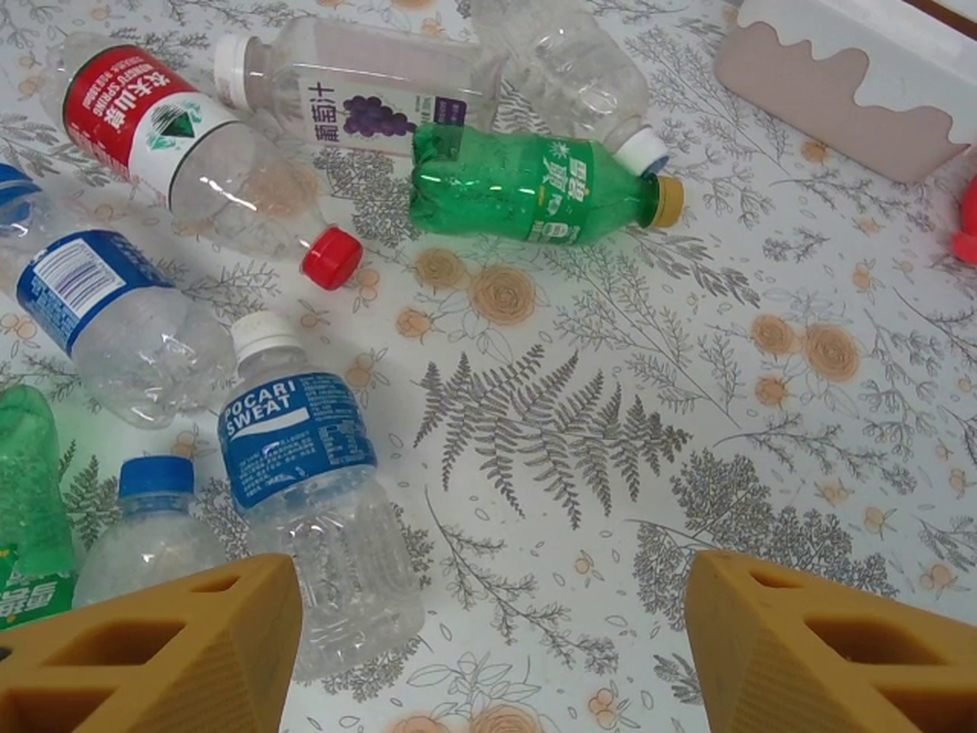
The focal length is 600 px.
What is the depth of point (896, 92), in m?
0.388
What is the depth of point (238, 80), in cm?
32.9
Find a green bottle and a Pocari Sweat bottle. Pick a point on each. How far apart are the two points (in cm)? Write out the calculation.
Green bottle: pixel (525, 187), depth: about 32.3 cm
Pocari Sweat bottle: pixel (306, 489), depth: about 25.0 cm
Difference across the image: about 17.6 cm
Depth difference = 32.3 - 25.0 = 7.3 cm
Total distance = sqrt(difference across the image^2 + depth difference^2) = sqrt(17.6^2 + 7.3^2) = 19.1 cm
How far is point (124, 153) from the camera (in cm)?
29.4
